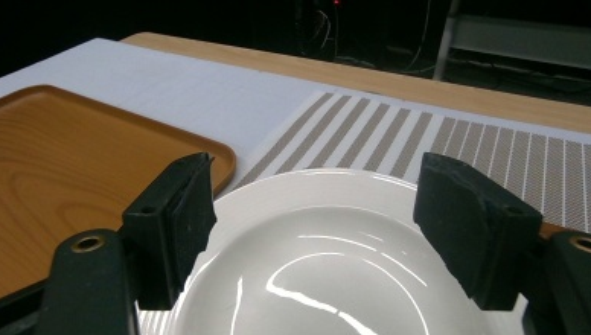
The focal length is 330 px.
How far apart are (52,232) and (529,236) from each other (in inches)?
12.21

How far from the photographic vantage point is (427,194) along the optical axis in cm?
9.5

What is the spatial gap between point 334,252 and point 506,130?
22.4 cm

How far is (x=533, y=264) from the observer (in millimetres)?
67

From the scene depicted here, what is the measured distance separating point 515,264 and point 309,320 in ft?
0.470

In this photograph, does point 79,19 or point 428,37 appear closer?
point 79,19

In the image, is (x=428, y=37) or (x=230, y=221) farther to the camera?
(x=428, y=37)

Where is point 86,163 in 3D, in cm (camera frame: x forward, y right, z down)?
(32.3, -20.8, -0.4)

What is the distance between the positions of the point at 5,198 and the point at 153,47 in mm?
370

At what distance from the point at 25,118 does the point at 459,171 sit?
496 millimetres

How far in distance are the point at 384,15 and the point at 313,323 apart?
5.679 feet

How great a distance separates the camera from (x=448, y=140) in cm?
31.4

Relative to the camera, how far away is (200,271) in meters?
0.195

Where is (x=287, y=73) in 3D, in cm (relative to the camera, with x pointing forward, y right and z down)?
(47.6, -1.2, -13.5)

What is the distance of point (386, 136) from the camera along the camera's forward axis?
32.7 cm

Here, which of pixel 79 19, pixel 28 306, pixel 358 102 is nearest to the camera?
pixel 28 306

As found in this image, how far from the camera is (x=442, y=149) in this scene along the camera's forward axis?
0.305 m

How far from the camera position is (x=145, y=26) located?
3.388ft

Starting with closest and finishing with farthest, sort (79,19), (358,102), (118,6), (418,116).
(418,116)
(358,102)
(79,19)
(118,6)

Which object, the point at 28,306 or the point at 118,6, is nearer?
the point at 28,306

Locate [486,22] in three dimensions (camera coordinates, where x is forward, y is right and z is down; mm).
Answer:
(1337, 769, -585)

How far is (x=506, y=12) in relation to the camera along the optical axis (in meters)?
1.325

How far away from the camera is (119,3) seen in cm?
94.5
